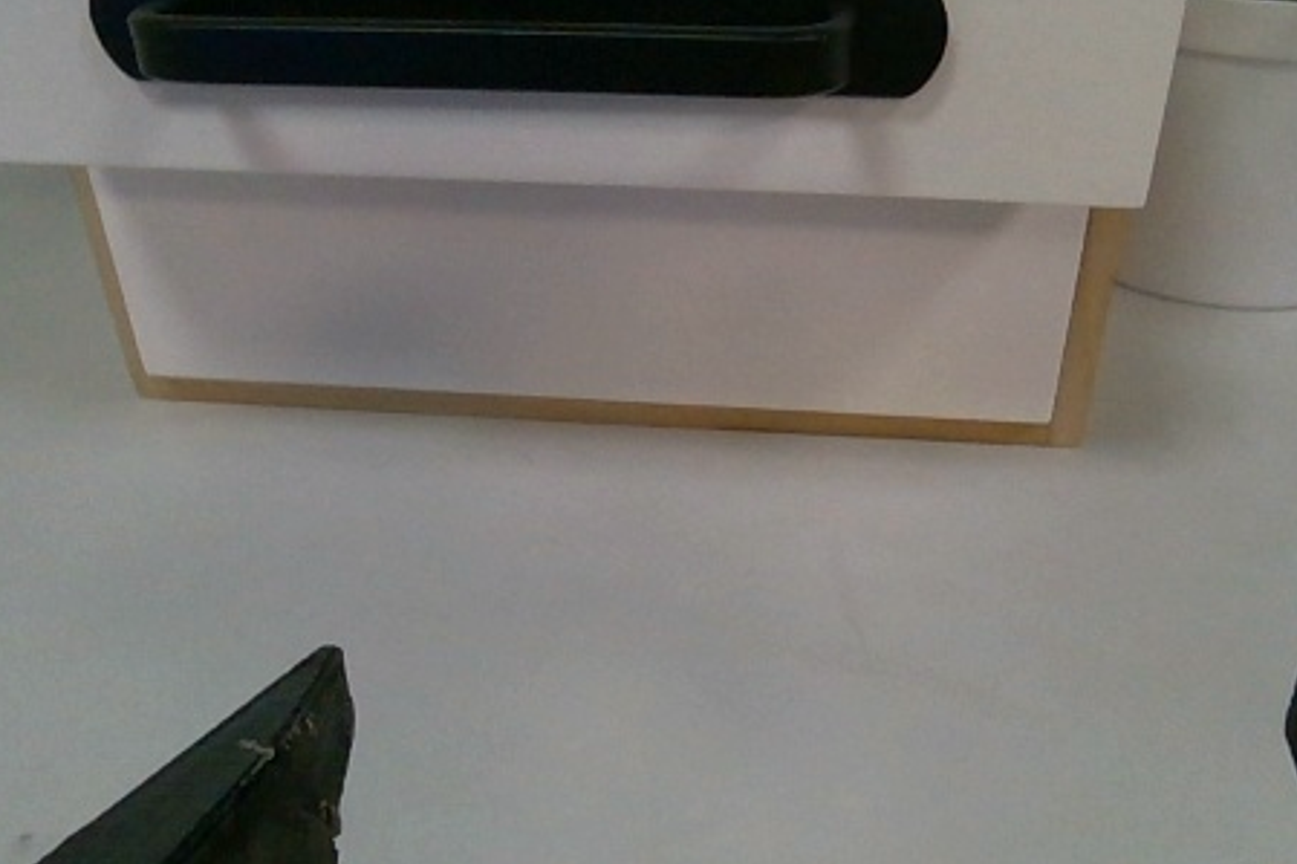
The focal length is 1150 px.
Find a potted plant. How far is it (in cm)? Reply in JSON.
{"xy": [1295, 59], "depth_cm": 42.4}
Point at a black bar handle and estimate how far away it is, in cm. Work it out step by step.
Location: (423, 27)
Edges: (93, 24), (945, 31)
Size in pixels = √((945 − 93)² + (31 − 24)²) = 852 px
Real size ≈ 21.7 cm
Distance from the camera = focal length × real size / size in pixels = 1150 × 21.7 / 852 = 29.3 cm
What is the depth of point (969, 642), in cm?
32.0
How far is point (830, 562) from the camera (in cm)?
35.1
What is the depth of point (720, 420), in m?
0.408
